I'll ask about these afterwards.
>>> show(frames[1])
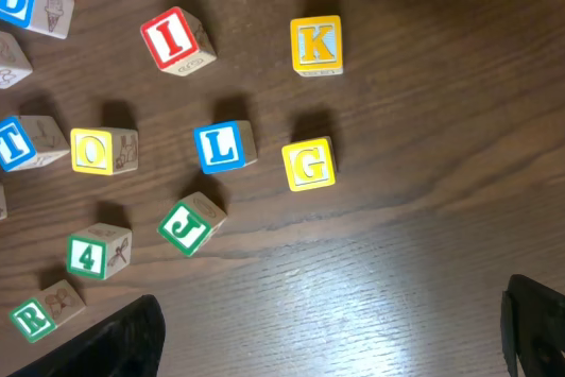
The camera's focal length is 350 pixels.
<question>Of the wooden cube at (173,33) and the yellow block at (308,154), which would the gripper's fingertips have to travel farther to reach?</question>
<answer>wooden cube</answer>
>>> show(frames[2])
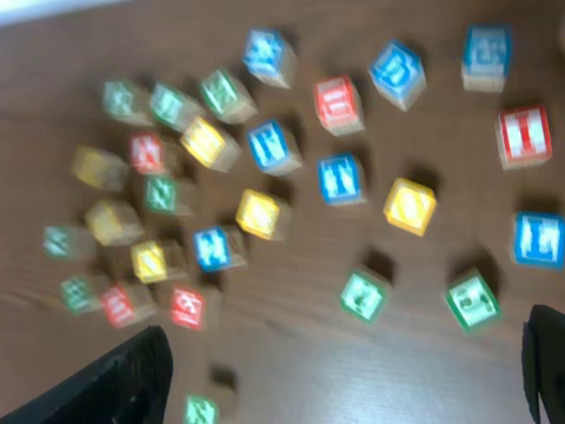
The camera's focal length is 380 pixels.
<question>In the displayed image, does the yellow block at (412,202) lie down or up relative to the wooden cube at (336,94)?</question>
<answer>down</answer>
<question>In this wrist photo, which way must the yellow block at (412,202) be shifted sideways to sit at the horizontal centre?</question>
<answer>left</answer>
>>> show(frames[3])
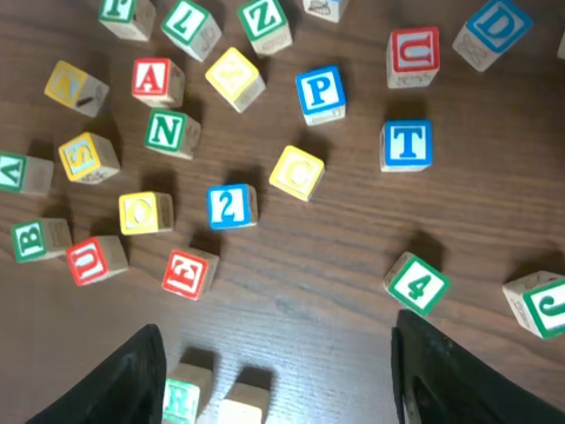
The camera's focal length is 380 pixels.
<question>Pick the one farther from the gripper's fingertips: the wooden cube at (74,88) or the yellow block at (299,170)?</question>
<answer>wooden cube</answer>
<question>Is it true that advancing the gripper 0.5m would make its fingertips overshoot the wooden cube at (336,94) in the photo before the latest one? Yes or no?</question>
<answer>Yes</answer>
